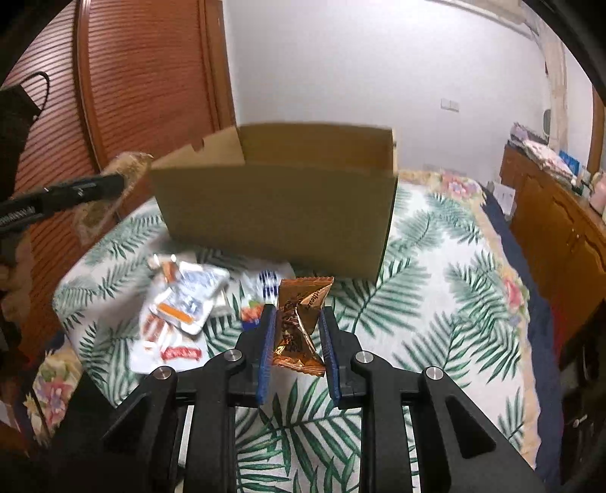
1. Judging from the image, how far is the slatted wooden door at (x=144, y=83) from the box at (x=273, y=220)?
approx. 38.0 in
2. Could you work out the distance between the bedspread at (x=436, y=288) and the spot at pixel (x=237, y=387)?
approx. 9.5 in
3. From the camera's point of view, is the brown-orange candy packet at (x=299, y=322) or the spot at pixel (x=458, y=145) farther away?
the spot at pixel (x=458, y=145)
